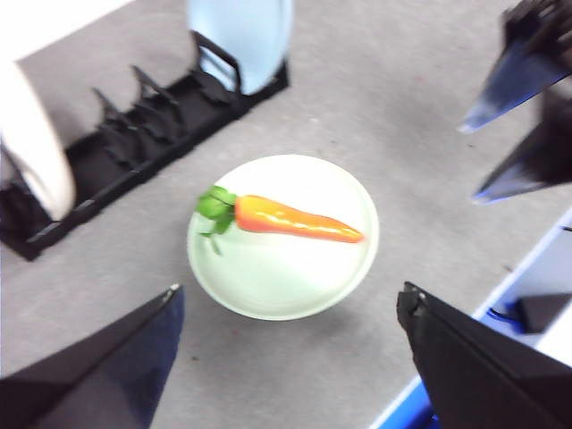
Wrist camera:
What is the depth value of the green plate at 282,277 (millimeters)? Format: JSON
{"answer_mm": 429}
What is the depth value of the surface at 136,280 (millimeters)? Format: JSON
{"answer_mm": 447}
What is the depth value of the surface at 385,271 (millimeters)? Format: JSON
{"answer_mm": 425}
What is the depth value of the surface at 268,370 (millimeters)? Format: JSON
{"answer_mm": 384}
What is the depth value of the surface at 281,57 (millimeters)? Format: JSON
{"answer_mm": 491}
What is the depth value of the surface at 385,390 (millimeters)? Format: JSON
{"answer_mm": 365}
